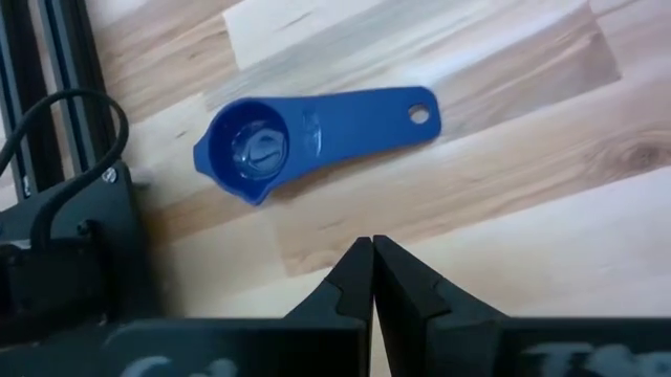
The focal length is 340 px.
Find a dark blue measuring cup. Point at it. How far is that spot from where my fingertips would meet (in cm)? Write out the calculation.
Where the fingertips would meet: at (370, 251), depth ≈ 11.0 cm
Dark blue measuring cup: at (274, 137), depth ≈ 19.5 cm
Ahead = object depth - fingertip depth = 19.5 - 11.0 = 8.5 cm
Right of the fingertips ≈ -4.7 cm
Down from the fingertips ≈ -5.0 cm
Total distance = sqrt(ahead^2 + right^2 + down^2) = sqrt(8.5^2 + (-4.7)^2 + (-5.0)^2) = 10.9 cm
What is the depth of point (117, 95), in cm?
24.2
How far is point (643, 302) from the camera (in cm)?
15.1
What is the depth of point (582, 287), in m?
0.157
